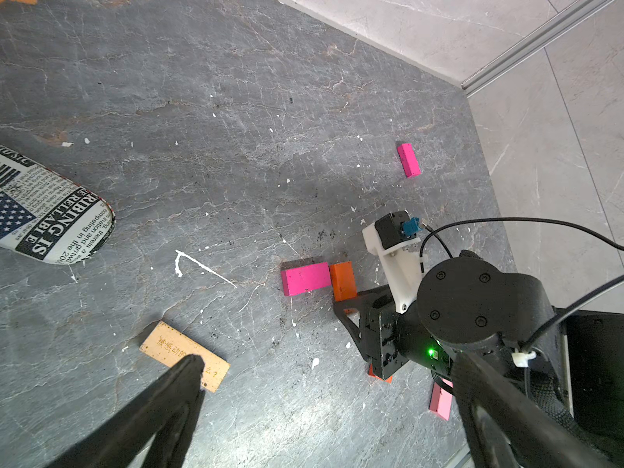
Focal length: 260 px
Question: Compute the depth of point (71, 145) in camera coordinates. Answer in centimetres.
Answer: 24.6 cm

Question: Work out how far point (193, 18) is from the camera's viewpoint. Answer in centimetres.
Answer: 32.9 cm

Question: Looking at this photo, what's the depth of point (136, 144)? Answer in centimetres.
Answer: 27.2 cm

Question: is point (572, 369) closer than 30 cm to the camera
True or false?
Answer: true

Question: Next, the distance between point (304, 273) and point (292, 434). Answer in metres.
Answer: 0.159 m

